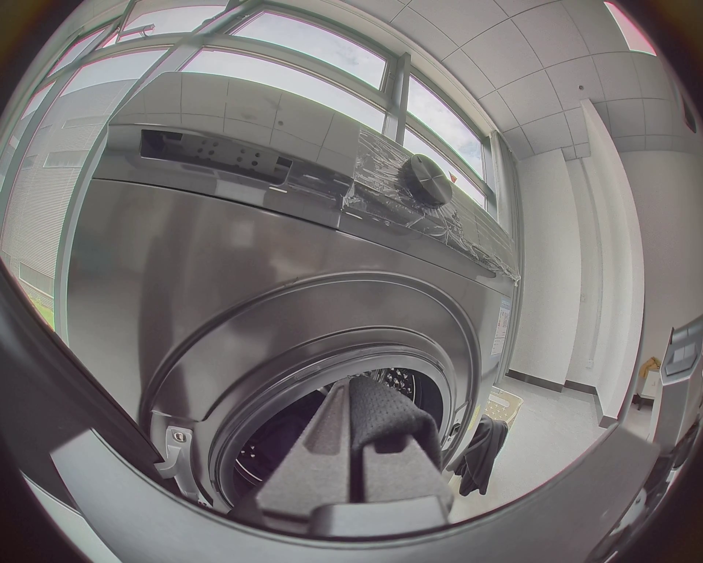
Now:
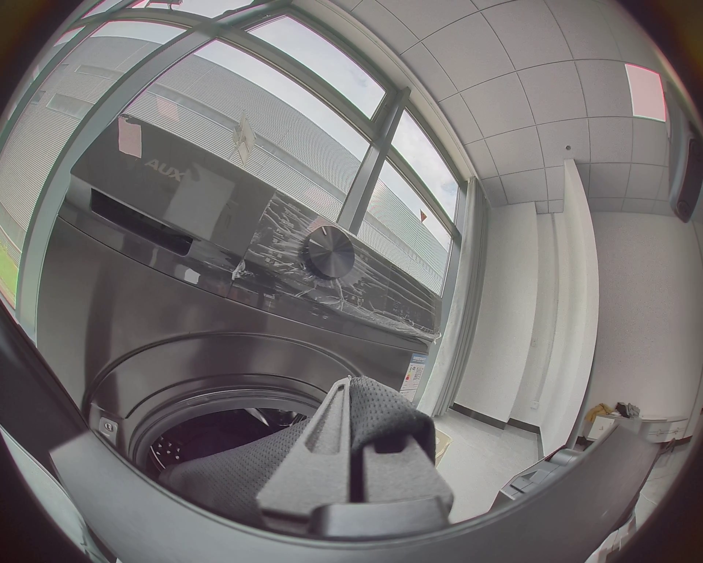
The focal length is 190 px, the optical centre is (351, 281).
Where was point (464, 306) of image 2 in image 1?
hidden
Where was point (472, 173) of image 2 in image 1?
[492, 127]
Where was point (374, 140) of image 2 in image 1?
[389, 110]
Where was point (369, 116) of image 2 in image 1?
[377, 86]
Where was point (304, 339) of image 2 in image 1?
[419, 277]
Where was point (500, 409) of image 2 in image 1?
[555, 371]
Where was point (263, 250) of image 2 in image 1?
[369, 175]
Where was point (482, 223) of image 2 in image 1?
[512, 178]
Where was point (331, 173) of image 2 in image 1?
hidden
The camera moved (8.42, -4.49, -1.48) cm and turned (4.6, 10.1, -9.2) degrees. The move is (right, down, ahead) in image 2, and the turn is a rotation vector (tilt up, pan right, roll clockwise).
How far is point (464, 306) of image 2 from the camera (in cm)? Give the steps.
Match in image 1: hidden, so can't triangulate
Depth: about 173.5 cm
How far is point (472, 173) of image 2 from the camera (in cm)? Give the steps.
Match in image 1: (492, 127)
Lens distortion: too large to triangulate
Depth: about 199.2 cm
